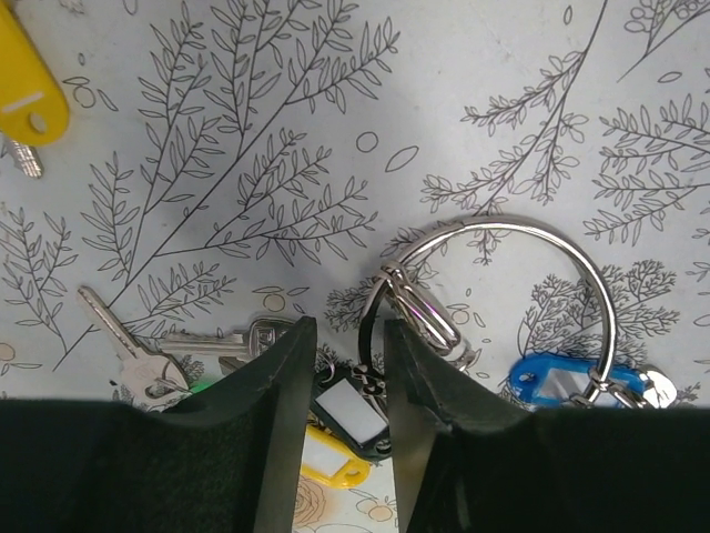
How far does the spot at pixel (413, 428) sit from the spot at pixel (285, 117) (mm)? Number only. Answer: 93
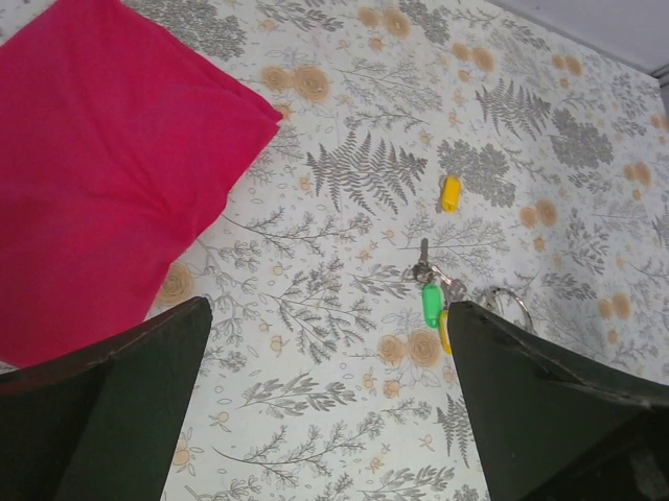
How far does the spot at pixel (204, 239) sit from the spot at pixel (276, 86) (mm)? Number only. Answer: 187
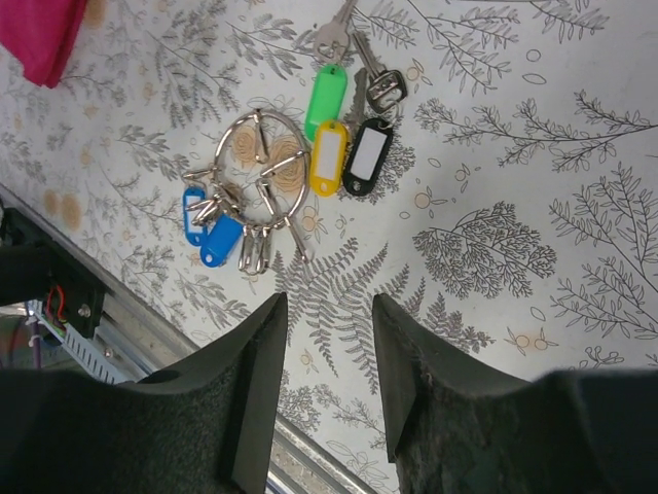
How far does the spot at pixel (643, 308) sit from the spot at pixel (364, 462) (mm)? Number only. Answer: 198
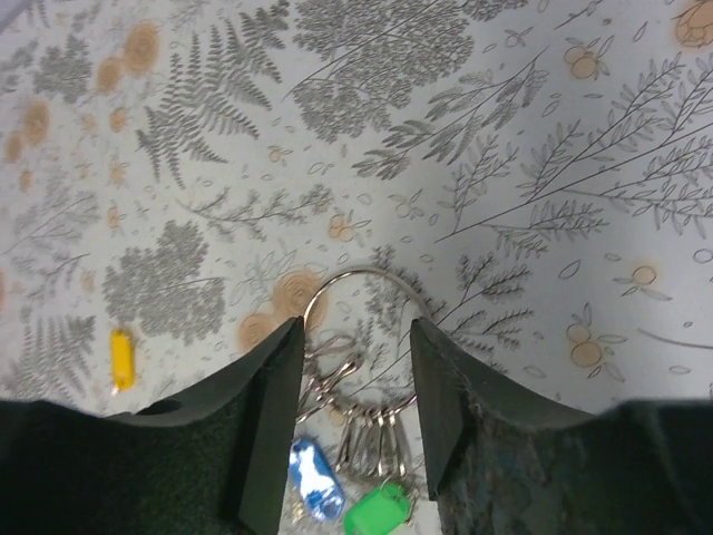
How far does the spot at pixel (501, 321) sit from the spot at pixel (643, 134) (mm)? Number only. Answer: 103
